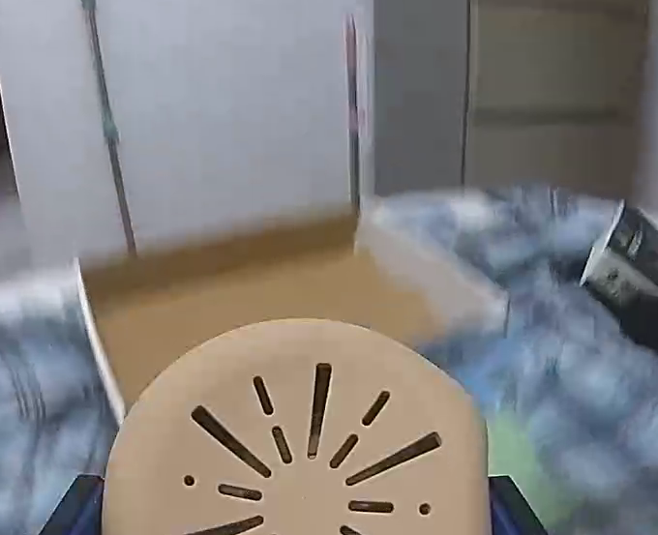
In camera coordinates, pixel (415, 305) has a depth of 17.4 inches.
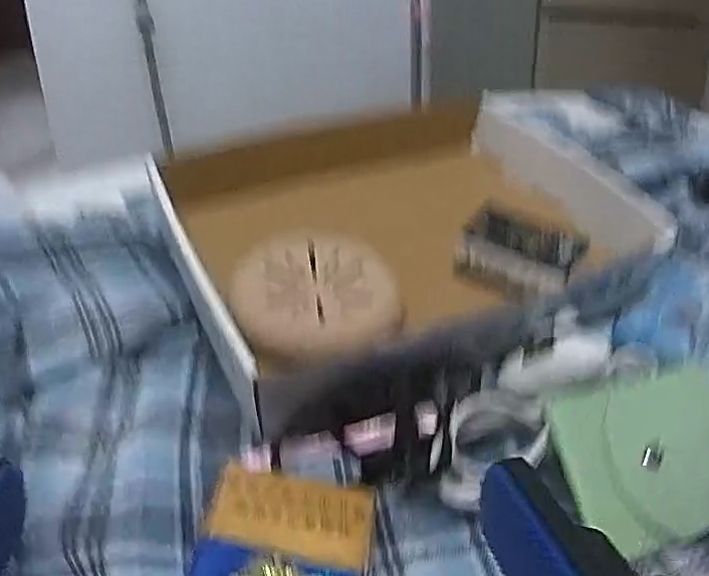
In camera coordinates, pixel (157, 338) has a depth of 11.0 inches.
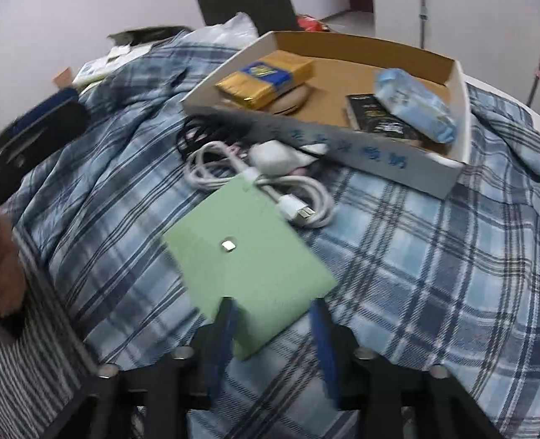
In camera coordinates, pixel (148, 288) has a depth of 6.2 inches.
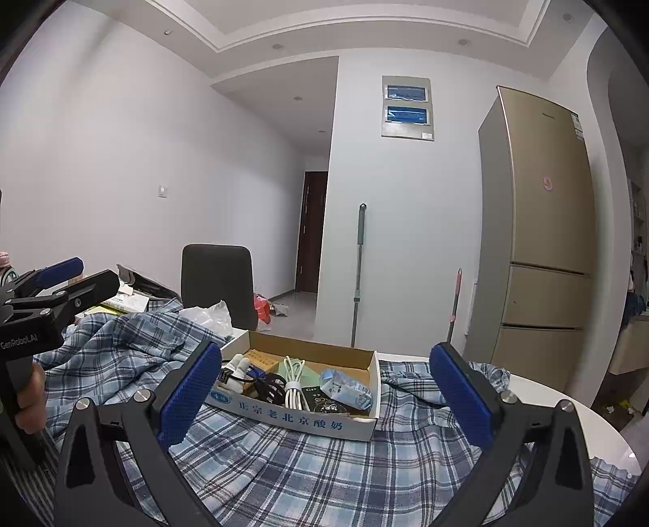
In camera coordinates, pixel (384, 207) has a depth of 54.6 inches.
